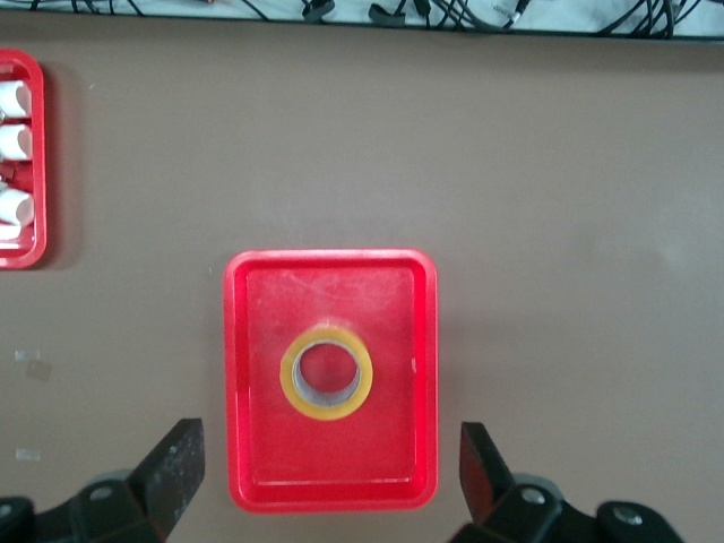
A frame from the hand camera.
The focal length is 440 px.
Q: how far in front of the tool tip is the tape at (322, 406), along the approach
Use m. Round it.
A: Something like 0.36 meters.
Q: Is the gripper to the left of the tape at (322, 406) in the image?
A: no
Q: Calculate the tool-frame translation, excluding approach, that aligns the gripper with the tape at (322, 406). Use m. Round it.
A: It's 0.04 meters left and 0.14 meters down in the gripper's frame.
